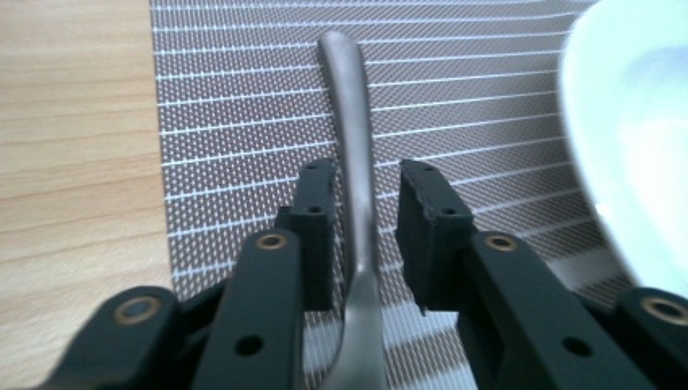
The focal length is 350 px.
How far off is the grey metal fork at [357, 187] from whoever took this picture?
I'd say 0.111 m.
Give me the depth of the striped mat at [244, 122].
0.131 m or so.
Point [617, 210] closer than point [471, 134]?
Yep
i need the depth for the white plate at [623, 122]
Depth: 0.147 m.
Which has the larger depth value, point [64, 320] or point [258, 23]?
Point [258, 23].
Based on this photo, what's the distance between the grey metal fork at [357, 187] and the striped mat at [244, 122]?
Straight line: 0.053 m.
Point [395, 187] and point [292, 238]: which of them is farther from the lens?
My answer is point [395, 187].
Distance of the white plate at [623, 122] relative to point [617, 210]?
roughly 0.067 m
